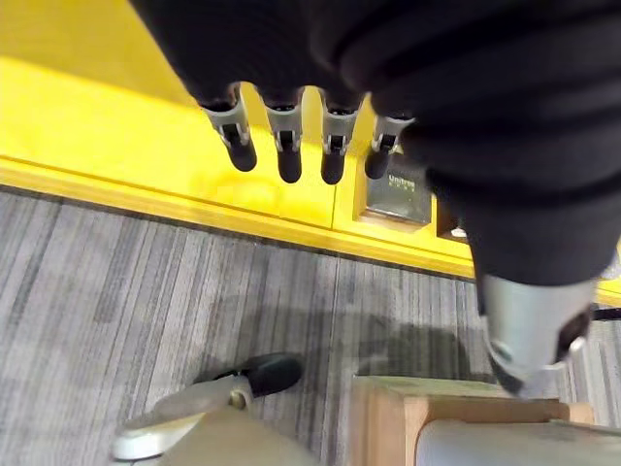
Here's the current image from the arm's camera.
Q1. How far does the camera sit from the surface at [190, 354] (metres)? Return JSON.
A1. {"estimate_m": 0.515}

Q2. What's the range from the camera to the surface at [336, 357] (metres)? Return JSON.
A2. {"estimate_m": 0.578}

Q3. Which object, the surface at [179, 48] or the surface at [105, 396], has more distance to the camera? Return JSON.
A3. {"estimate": "surface at [105, 396]"}

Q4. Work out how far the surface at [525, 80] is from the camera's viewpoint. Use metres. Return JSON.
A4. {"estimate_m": 0.046}

